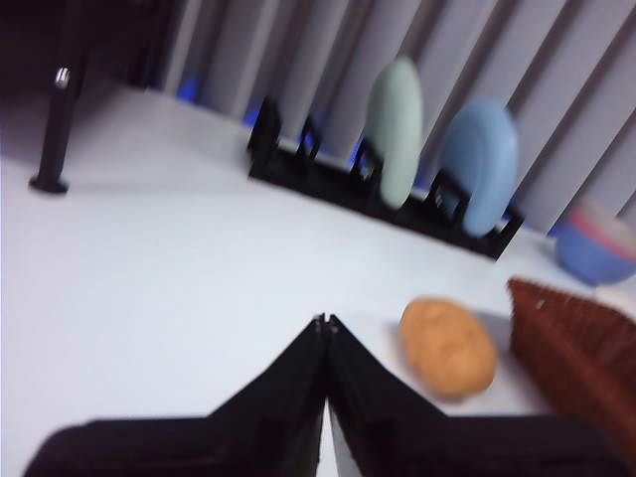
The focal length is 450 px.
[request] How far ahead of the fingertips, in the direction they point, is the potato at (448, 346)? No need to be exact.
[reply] 17 cm.
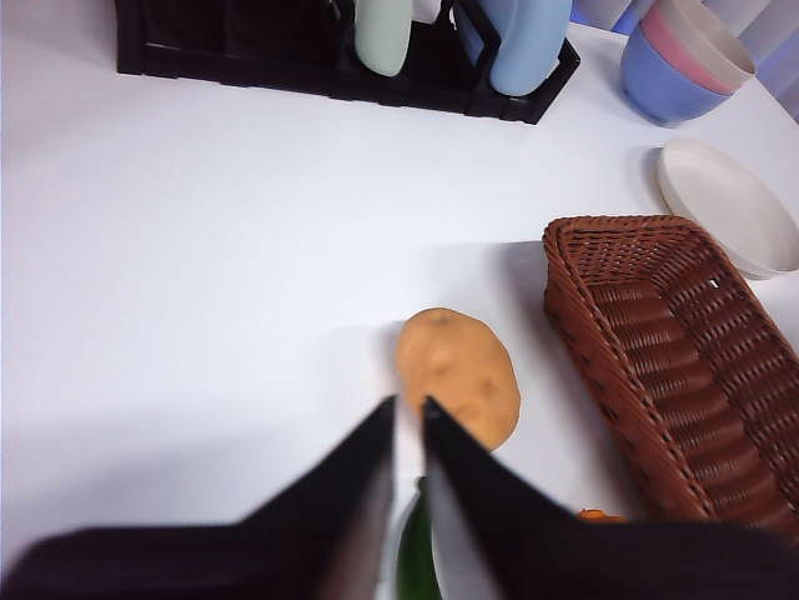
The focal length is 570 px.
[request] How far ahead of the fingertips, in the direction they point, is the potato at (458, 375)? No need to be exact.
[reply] 16 cm.
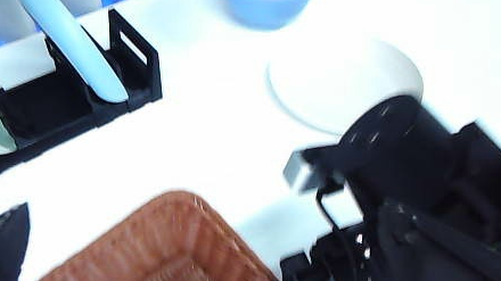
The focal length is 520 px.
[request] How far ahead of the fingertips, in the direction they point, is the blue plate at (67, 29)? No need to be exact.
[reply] 40 cm.
